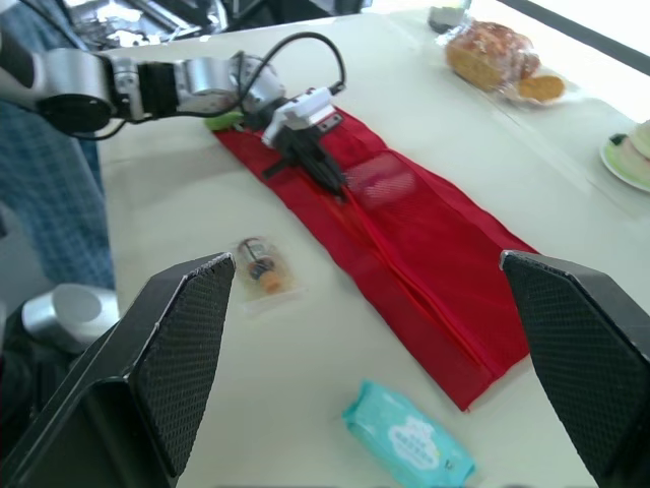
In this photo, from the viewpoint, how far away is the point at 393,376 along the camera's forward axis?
13.81 inches

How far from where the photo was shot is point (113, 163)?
513mm

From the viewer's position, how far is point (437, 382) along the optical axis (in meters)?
0.343

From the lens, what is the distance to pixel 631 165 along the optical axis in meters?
0.538

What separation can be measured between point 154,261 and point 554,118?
24.48 inches

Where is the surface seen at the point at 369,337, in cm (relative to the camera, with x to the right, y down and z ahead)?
(4.0, 8.8, 37.4)

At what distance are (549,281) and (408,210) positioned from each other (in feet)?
1.287

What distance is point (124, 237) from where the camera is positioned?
0.442 m

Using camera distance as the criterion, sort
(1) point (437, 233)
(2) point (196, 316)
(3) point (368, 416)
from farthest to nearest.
(1) point (437, 233) > (3) point (368, 416) > (2) point (196, 316)

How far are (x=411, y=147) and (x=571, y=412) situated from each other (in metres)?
0.515

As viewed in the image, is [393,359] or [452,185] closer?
[393,359]

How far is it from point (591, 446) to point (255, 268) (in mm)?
356

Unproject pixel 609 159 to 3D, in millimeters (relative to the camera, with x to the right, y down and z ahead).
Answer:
(404, -120, 559)

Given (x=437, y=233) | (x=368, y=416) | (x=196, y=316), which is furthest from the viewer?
(x=437, y=233)

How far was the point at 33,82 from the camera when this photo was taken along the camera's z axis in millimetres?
386

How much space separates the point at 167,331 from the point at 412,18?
37.37 inches

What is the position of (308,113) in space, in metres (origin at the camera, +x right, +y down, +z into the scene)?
(-0.020, -0.147, 0.448)

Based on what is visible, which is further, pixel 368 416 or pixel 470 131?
pixel 470 131

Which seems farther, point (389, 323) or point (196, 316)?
point (389, 323)

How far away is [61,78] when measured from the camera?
15.50 inches

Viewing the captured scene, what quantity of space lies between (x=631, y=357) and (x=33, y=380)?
0.544 metres

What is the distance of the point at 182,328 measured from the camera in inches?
2.76

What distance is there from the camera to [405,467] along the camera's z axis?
28.2 cm
